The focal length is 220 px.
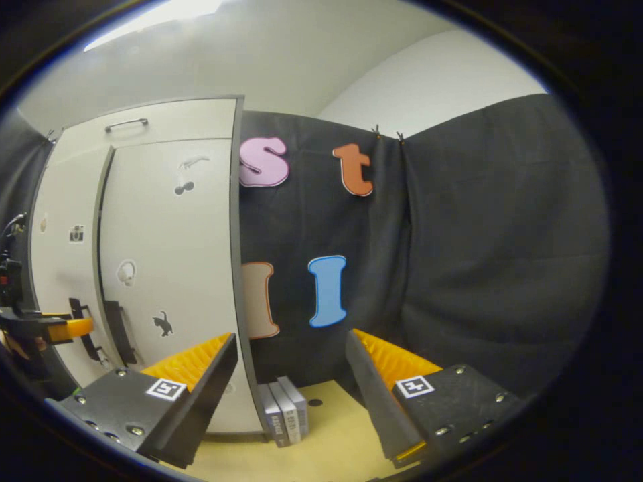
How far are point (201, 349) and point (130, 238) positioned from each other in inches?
12.13

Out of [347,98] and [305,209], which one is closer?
[305,209]

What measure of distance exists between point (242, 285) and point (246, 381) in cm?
24.1

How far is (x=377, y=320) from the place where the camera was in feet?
2.83

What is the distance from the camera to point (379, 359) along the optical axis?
0.10 metres

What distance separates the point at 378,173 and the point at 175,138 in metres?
0.78

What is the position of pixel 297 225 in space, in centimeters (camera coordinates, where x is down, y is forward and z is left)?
(-5.8, 72.5, 8.0)

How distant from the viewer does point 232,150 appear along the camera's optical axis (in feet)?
1.19

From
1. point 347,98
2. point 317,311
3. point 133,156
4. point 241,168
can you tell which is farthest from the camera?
point 347,98

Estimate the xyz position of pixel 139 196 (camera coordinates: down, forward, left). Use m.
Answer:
(-0.095, 0.274, 0.318)

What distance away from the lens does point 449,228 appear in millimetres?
757

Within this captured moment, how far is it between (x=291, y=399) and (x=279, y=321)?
317 mm

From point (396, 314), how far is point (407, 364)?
3.061ft

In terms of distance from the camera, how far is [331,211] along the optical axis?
2.545 ft

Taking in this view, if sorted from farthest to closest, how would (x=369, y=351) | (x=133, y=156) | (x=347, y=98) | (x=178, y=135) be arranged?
(x=347, y=98), (x=178, y=135), (x=133, y=156), (x=369, y=351)

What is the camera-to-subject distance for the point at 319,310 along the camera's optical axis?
0.75 m

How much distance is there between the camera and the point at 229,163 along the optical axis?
356 mm

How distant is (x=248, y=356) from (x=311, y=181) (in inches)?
25.83

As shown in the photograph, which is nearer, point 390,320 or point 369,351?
point 369,351

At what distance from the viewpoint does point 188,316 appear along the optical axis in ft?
0.97

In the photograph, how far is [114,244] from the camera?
244 mm

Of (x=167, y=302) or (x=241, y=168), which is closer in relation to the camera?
(x=167, y=302)

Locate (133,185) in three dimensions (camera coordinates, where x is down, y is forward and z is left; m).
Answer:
(-0.122, 0.269, 0.337)
